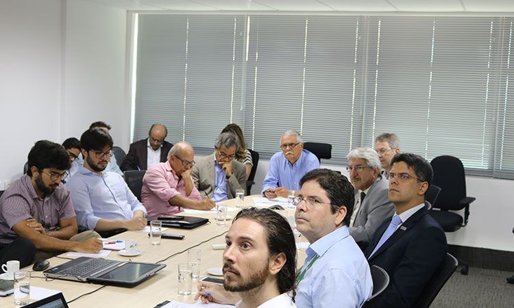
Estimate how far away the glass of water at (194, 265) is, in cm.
298.0
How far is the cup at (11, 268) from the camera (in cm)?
268.8
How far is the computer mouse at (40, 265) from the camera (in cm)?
292.0
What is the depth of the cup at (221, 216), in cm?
440.2
